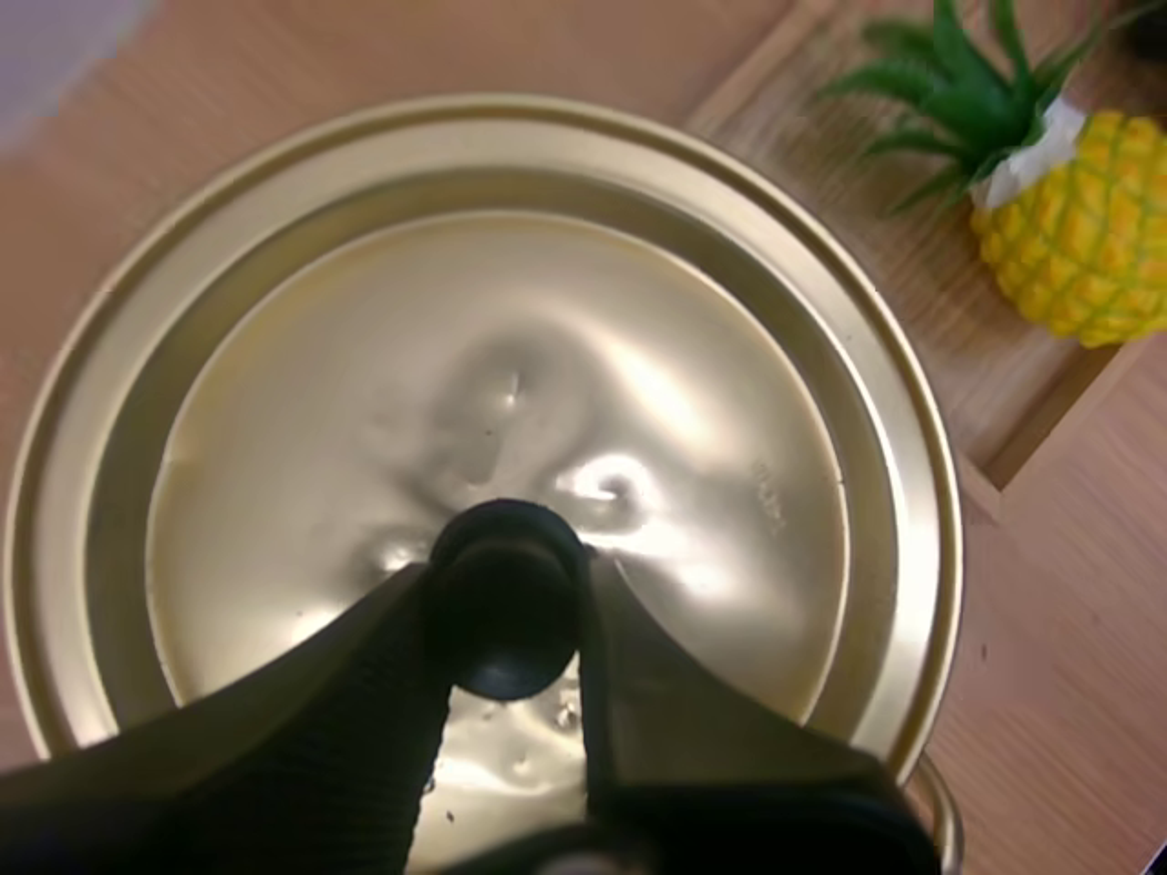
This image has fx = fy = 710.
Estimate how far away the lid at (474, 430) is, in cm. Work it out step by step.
True size ≈ 18.2 cm
Edges: (37, 418), (945, 444)
Size in pixels = √((945 − 37)² + (444 − 418)²) = 908 px
Depth = focal length × true size ÷ size in pixels = 710 × 18.2 ÷ 908 = 14.2 cm
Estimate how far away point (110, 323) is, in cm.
13.8
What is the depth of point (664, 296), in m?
0.16
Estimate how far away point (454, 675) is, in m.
0.11
